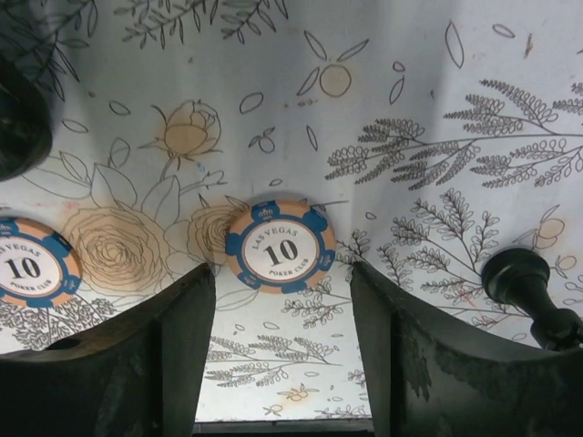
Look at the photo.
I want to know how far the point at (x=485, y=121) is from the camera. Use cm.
Its depth is about 12.4cm.
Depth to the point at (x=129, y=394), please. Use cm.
About 7.0cm.
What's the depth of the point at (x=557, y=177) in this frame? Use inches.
5.3in, roughly.
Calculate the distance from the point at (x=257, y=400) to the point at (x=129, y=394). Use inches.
5.2in
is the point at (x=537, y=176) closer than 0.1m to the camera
nope
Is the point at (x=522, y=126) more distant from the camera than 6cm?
yep
